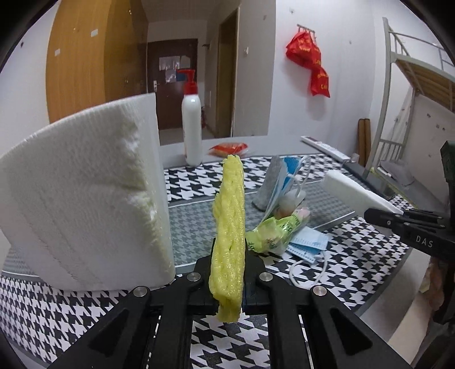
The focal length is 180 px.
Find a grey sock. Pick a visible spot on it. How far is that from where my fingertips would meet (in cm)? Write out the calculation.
Where the fingertips would meet: pixel (228, 243), depth ≈ 13.1 cm
Grey sock: pixel (261, 200), depth ≈ 24.8 cm
Forward = object depth - fingertip depth = 24.8 - 13.1 = 11.7 cm
Right of the fingertips ≈ 4.7 cm
Down from the fingertips ≈ -3.1 cm
Straight-line distance = √(forward² + right² + down²) = √(11.7² + 4.7² + (-3.1)²) = 13.0 cm
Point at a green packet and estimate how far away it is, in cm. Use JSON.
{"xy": [272, 233], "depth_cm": 16.6}
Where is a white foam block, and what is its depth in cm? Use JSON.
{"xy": [84, 214], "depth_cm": 8.0}
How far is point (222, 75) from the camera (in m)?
2.21
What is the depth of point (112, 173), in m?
0.08
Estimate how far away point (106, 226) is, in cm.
9.1
